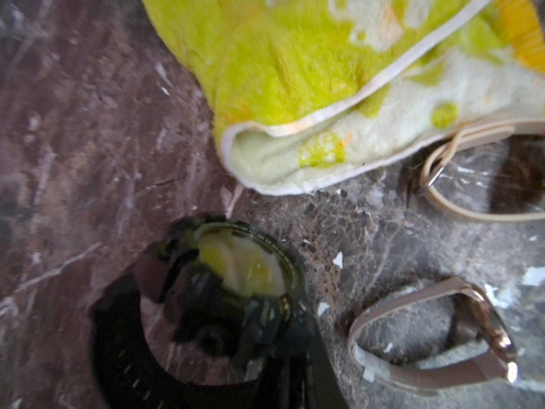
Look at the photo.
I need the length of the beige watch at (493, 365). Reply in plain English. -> About 2.7 in.
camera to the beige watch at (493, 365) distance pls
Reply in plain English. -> Depth: 4.1 in.
